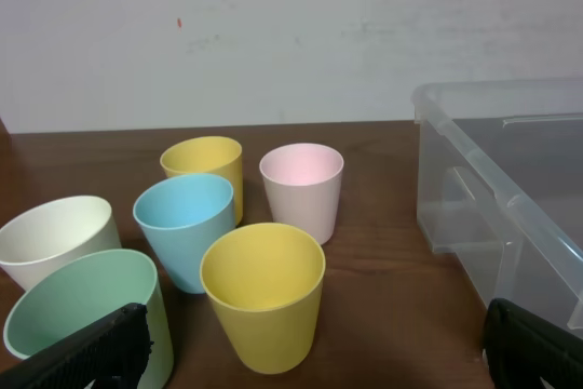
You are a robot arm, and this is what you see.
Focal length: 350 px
> In standard image coordinates, is the x value of the green cup at (108, 280) less than half the image width?
yes
> After rotating the photo 90 degrees counterclockwise, is the green cup at (108, 280) higher or lower than the yellow cup at (265, 263)?
lower
> To set a sponge in the opposite half of the image from the part of the container at (536, 178), should the robot put it in the right or left half?
left
